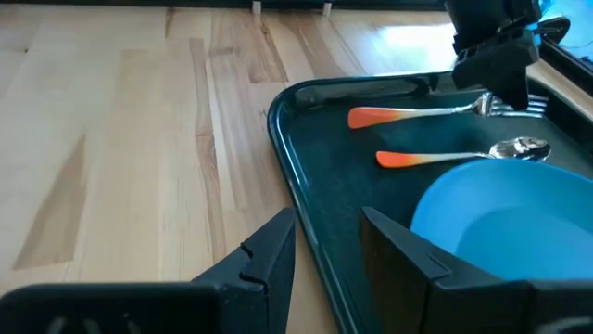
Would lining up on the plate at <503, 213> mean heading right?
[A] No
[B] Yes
[B] Yes
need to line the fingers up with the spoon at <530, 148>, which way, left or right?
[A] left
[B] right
[B] right
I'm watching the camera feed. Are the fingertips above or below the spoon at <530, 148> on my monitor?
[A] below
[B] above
[A] below
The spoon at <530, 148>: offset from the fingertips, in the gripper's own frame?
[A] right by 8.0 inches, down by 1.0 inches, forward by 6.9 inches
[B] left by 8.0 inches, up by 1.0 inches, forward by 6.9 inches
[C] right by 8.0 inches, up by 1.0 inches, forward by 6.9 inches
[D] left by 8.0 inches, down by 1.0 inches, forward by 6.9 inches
[A] right by 8.0 inches, down by 1.0 inches, forward by 6.9 inches
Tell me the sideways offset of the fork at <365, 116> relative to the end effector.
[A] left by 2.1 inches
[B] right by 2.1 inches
[B] right by 2.1 inches
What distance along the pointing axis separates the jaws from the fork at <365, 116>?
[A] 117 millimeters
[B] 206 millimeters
[B] 206 millimeters
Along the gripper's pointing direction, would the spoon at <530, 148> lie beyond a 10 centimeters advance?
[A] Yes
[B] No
[A] Yes
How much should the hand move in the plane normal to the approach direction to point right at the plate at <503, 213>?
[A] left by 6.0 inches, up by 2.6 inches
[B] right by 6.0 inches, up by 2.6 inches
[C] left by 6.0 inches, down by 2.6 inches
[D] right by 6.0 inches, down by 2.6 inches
[D] right by 6.0 inches, down by 2.6 inches
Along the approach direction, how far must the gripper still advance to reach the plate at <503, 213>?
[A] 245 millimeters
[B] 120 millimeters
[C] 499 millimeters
[B] 120 millimeters
